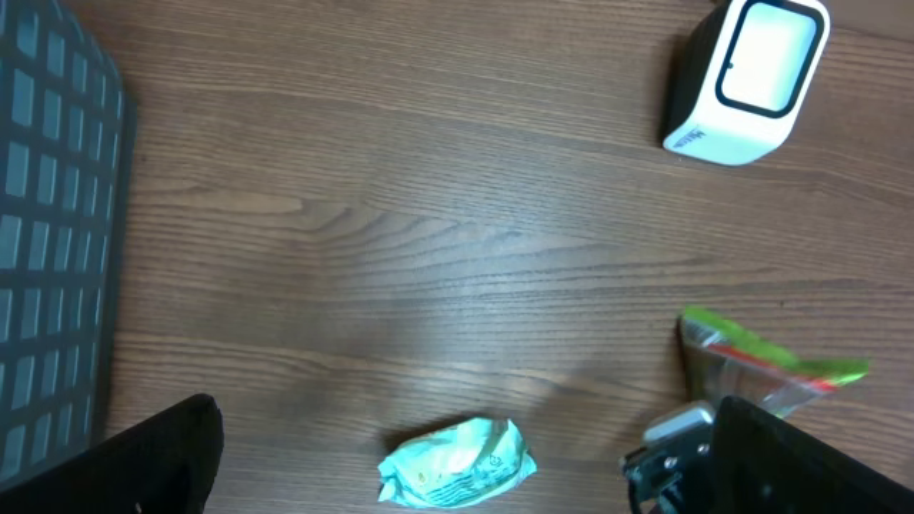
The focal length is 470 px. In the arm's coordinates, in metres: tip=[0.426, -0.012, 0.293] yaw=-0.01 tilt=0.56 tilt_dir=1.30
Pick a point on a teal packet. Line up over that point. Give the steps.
Teal packet: pixel (461, 464)
Spot straight below the gripper: (400, 327)
Error right in the picture ≈ 0.046 m
Error up in the picture ≈ -0.101 m
Picture right, in the arm's axes = (cos(yaw), sin(yaw)) = (cos(-0.01), sin(-0.01)) = (1.000, -0.010)
Picture up, in the arm's axes = (-sin(yaw), cos(yaw)) = (0.010, 1.000)
Move = error right × picture right + error up × picture up = 0.046 × (1.000, -0.010) + (-0.101) × (0.010, 1.000) = (0.045, -0.101) m
Goal = tip + move = (0.426, -0.012) + (0.045, -0.101) = (0.471, -0.113) m
Length of the move = √(0.045² + (-0.101)²) = 0.111 m
Lined up before the move (within 0.02 m)? 0.111 ≥ 0.02, so no
